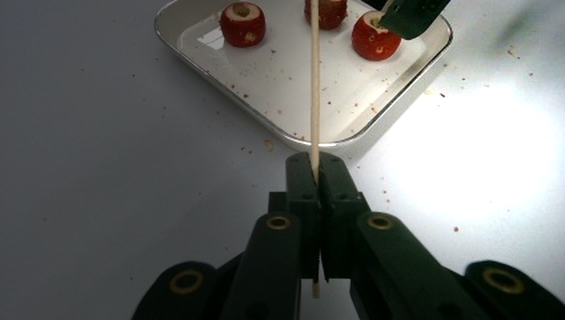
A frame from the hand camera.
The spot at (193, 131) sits 158 mm from the camera.
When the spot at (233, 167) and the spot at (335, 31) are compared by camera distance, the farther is the spot at (335, 31).
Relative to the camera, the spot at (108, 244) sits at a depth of 126 mm.
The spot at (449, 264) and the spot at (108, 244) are 151 mm apart.
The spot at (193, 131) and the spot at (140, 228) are 57 mm apart.
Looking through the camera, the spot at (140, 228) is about 130 mm away.
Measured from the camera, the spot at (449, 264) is 128 mm away.
